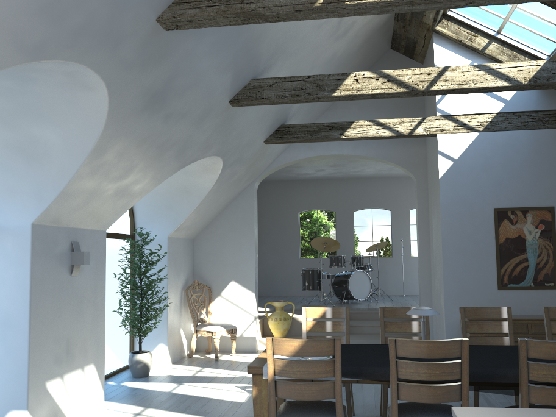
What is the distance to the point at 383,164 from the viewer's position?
1169 cm

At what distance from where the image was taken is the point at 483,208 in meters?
6.98

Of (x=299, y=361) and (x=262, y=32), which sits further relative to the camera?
(x=262, y=32)

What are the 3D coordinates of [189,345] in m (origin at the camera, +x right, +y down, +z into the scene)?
(-1.39, 2.16, 8.49)

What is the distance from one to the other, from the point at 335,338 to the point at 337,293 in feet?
27.1

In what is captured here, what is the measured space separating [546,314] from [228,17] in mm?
3806

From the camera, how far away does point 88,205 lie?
16.6 ft

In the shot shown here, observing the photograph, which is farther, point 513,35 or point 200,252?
point 200,252

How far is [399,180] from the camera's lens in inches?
532

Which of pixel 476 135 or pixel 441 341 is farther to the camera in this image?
pixel 476 135

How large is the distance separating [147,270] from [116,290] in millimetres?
639

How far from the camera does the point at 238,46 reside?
480 centimetres

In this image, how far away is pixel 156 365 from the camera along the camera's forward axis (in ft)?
24.9

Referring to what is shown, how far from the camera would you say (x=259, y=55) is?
5256 mm

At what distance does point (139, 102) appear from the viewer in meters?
4.31

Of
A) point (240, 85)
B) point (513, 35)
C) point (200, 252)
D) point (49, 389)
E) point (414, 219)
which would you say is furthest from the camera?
point (414, 219)

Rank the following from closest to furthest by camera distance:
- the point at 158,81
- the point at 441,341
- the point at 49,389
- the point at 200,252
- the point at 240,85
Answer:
the point at 441,341
the point at 158,81
the point at 49,389
the point at 240,85
the point at 200,252

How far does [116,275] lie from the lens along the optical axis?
6869mm

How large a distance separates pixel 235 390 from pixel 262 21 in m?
4.14

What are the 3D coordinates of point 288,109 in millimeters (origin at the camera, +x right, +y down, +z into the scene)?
(143, -1324, 7230)

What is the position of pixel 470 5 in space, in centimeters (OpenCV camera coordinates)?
(124, -131, 347)

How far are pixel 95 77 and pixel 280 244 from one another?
10.4 meters

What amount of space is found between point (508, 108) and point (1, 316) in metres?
6.28
